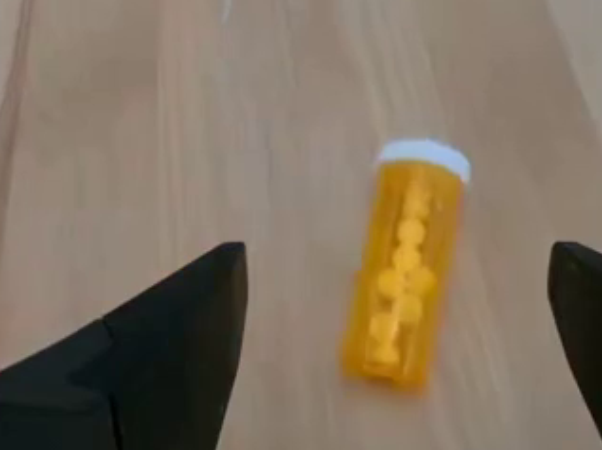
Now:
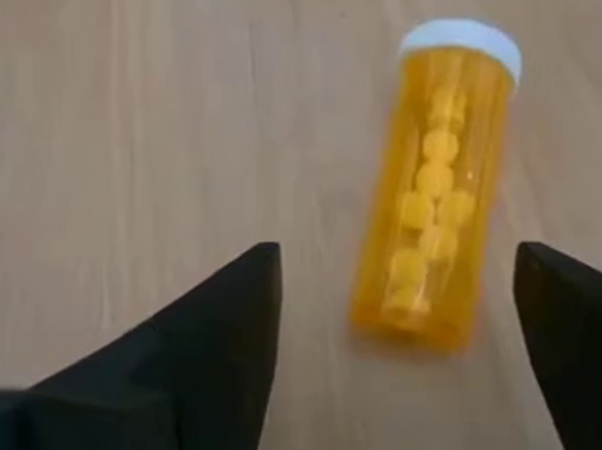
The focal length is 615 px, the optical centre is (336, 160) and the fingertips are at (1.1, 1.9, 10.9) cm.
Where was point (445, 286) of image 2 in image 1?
[413, 342]
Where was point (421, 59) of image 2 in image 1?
[393, 169]
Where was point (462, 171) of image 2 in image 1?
[427, 251]
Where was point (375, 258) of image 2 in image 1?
[358, 320]
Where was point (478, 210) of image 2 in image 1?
[437, 283]
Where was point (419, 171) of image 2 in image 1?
[394, 252]
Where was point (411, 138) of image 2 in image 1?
[387, 227]
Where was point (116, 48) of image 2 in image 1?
[162, 151]
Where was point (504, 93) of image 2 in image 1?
[458, 192]
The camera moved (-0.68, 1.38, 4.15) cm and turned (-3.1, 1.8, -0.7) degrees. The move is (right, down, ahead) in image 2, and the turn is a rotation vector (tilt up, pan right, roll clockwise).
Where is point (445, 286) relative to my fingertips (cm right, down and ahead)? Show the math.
Same point in image 1: (413, 342)
Lens distortion: small
Without the rotation = (413, 342) rotated by (3.1, -1.8, 0.7) degrees = (390, 307)
Parallax in x = 390 - 445 = -55 px
Pixels from centre = 390 - 336 = 54 px
Depth = (focal length * move right - pixels from centre * move ahead) / parallax = (615 * (-0.68) - 54 * 4.15) / (-55) = (-418.2 - 224.1) / (-55) = -642.3 / (-55) = 11.7 cm
Right of the camera = (x - centre x) * depth / focal length = (445 - 336) * 11.7 / 615 = 2.1 cm
Down from the camera = (y - centre y) * depth / focal length = (286 - 160) * 11.7 / 615 = 2.4 cm
Offset = (right, down, depth) - fingertips = (2.1, 2.4, 11.7) - (1.1, 1.9, 10.9) = (1.0, 0.5, 0.8) cm
If I closed now, would that point be between the fingertips? maybe
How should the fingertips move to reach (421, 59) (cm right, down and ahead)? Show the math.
Same point in image 1: (393, 169)
Lens distortion: small
Without the rotation = (393, 169) rotated by (3.1, -1.8, 0.7) degrees = (374, 136)
Parallax in y = 136 - 59 = 77 px
Pixels from centre = 136 - 160 = -24 px
Depth = (focal length * move down - pixels from centre * move ahead) / parallax = (615 * 1.38 - (-24) * 4.15) / 77 = (848.7 - (-99.6)) / 77 = 948.3 / 77 = 12.3 cm
Right of the camera = (x - centre x) * depth / focal length = (421 - 336) * 12.3 / 615 = 1.7 cm
Down from the camera = (y - centre y) * depth / focal length = (59 - 160) * 12.3 / 615 = -2.0 cm
Offset = (right, down, depth) - fingertips = (1.7, -2.0, 12.3) - (1.1, 1.9, 10.9) = (0.6, -3.9, 1.4) cm
If I closed now, would that point be between the fingertips? no
